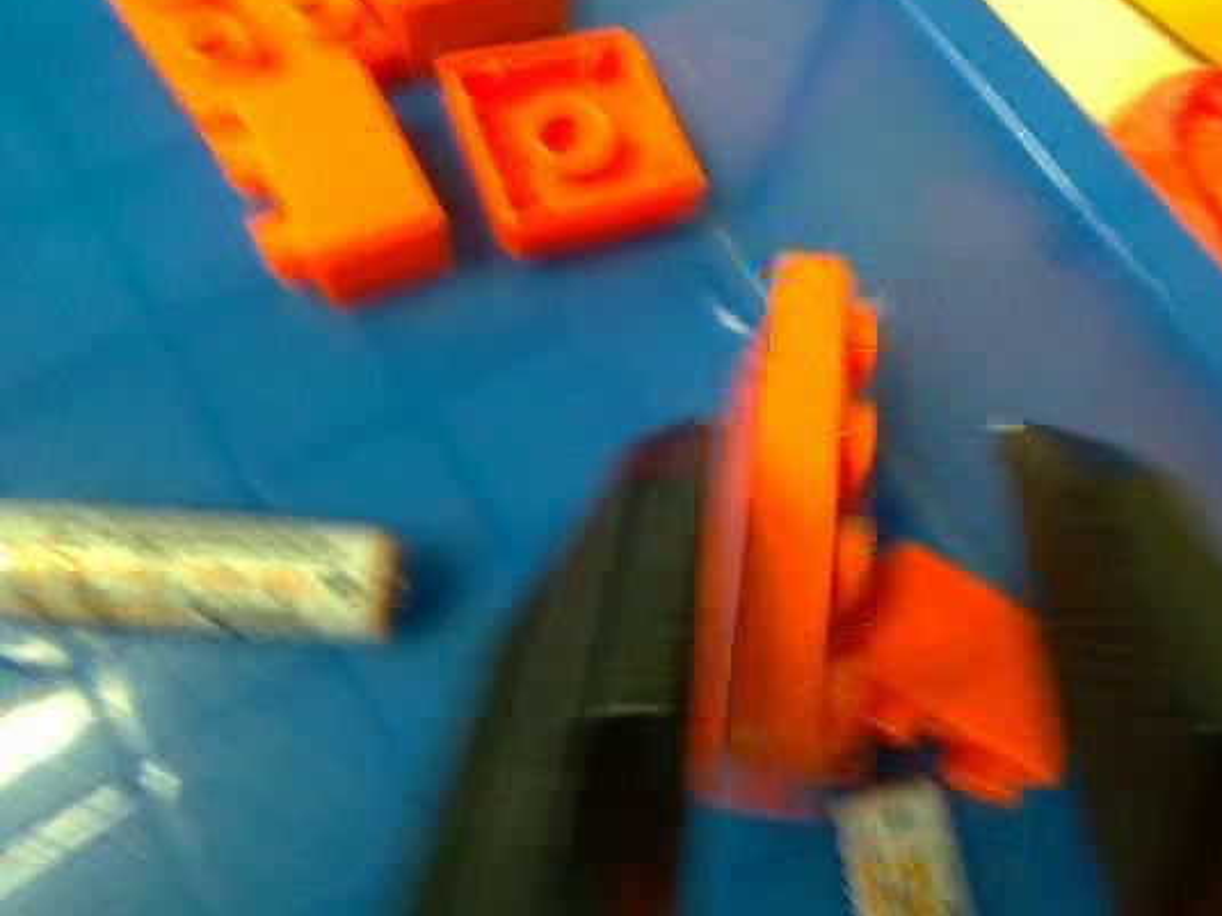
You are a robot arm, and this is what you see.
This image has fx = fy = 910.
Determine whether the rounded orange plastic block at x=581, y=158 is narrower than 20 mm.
No.

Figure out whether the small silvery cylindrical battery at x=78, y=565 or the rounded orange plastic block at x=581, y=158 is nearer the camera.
small silvery cylindrical battery

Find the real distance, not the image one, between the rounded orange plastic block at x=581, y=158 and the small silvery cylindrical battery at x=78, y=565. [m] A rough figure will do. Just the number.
0.08

